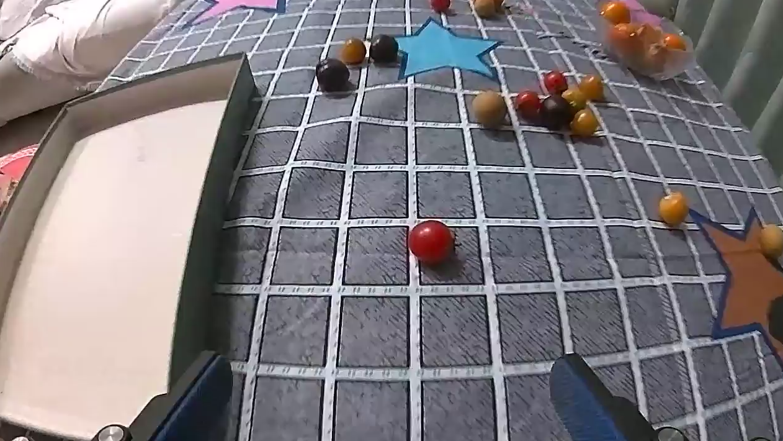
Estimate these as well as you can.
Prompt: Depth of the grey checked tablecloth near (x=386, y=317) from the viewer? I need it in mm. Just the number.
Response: 187

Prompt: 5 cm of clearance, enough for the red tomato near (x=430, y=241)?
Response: Yes

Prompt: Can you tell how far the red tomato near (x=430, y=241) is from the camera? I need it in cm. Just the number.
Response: 19.1

